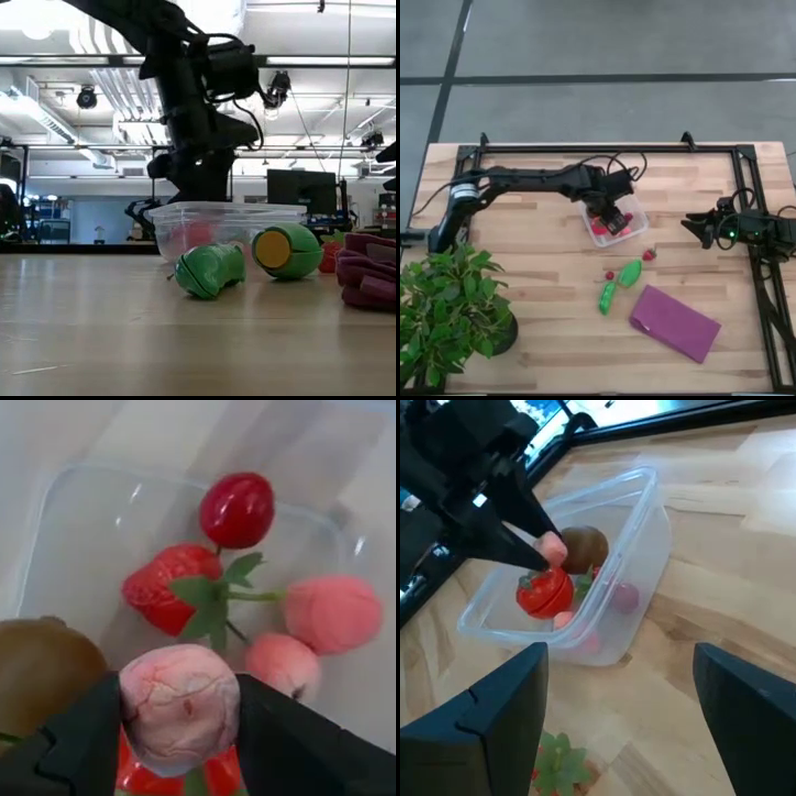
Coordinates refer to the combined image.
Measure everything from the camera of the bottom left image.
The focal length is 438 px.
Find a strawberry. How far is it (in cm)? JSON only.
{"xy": [166, 597], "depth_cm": 14.9}
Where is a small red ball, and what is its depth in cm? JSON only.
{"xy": [239, 508], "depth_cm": 14.8}
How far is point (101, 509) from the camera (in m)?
0.170
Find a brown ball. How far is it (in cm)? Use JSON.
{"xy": [18, 686], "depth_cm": 12.6}
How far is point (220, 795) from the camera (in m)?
0.130
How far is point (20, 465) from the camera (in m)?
0.167
